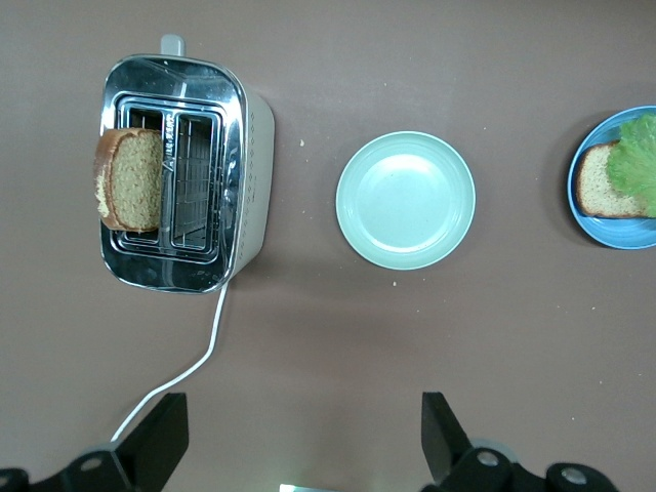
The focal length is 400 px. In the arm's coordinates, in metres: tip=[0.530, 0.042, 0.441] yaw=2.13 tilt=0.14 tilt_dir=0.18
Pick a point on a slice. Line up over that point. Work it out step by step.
Slice: at (128, 153)
Going straight down, the gripper lands at: (339, 229)
Error right in the image ≈ -0.199 m
Error up in the image ≈ 0.110 m
Image right, in the arm's axes = (cos(yaw), sin(yaw)) = (cos(2.13), sin(2.13)) = (-0.531, 0.848)
Image up, in the arm's axes = (-sin(yaw), cos(yaw)) = (-0.848, -0.531)
Move = error right × image right + error up × image up = -0.199 × (-0.531, 0.848) + 0.110 × (-0.848, -0.531) = (0.012, -0.227) m
Target = tip + move = (0.530, 0.042) + (0.012, -0.227) = (0.542, -0.185) m
Length of the move = √(0.012² + (-0.227)²) = 0.227 m
Lined up before the move (within 0.02 m)? 0.227 ≥ 0.02, so no
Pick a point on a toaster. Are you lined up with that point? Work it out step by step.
Toaster: at (215, 123)
Going straight down, the gripper lands at: (339, 229)
Error right in the image ≈ -0.119 m
Error up in the image ≈ 0.138 m
Image right, in the arm's axes = (cos(yaw), sin(yaw)) = (cos(2.13), sin(2.13)) = (-0.531, 0.848)
Image up, in the arm's axes = (-sin(yaw), cos(yaw)) = (-0.848, -0.531)
Move = error right × image right + error up × image up = -0.119 × (-0.531, 0.848) + 0.138 × (-0.848, -0.531) = (-0.054, -0.174) m
Target = tip + move = (0.530, 0.042) + (-0.054, -0.174) = (0.476, -0.132) m
Length of the move = √((-0.054)² + (-0.174)²) = 0.182 m
Lined up (within 0.02 m)? 0.182 ≥ 0.02, so no
